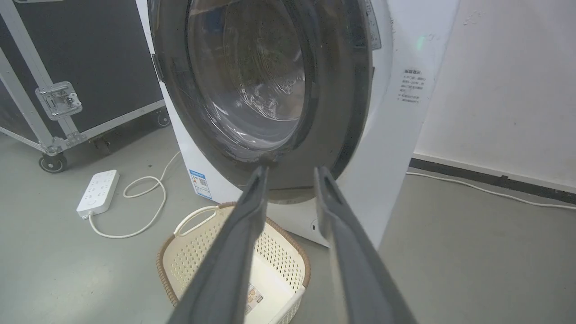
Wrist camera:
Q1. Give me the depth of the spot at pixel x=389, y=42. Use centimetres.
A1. 31 centimeters

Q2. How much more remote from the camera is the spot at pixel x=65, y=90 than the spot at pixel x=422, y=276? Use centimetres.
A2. 27 centimeters

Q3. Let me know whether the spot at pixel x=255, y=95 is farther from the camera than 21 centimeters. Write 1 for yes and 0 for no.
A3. 1

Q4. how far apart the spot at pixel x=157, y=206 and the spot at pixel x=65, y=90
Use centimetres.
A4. 61 centimeters

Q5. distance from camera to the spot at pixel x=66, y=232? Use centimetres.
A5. 70 centimeters

